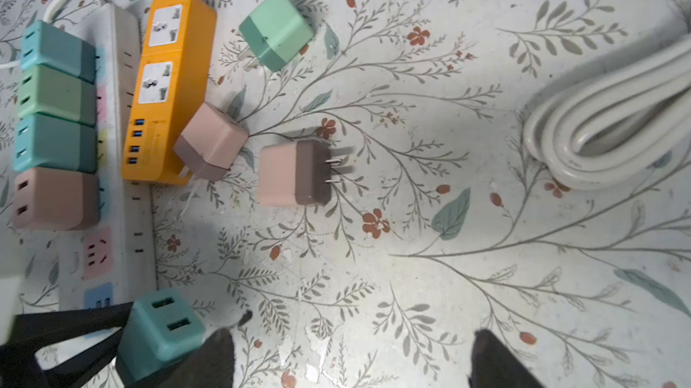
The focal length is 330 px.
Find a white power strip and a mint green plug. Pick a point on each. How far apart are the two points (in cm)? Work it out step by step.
White power strip: pixel (127, 41), depth ~ 33.2 cm
Mint green plug: pixel (275, 28), depth ~ 25.1 cm
Gap in the image plane ~ 17.0 cm
Depth gap = 33.2 - 25.1 = 8.1 cm
Distance = sqrt(gap in the image plane**2 + depth gap**2) = sqrt(17.0**2 + 8.1**2) = 18.8 cm
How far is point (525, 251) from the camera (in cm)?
18.9
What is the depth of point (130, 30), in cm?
34.2
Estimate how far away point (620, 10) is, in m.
0.193
